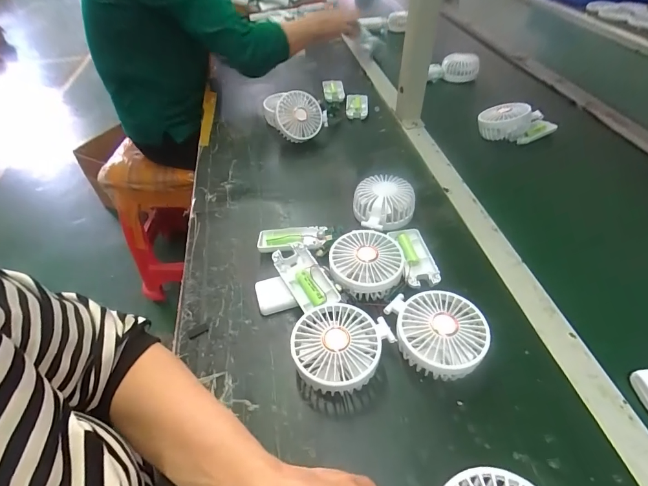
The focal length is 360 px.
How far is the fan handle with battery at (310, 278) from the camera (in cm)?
41.7
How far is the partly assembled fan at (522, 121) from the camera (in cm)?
68.2
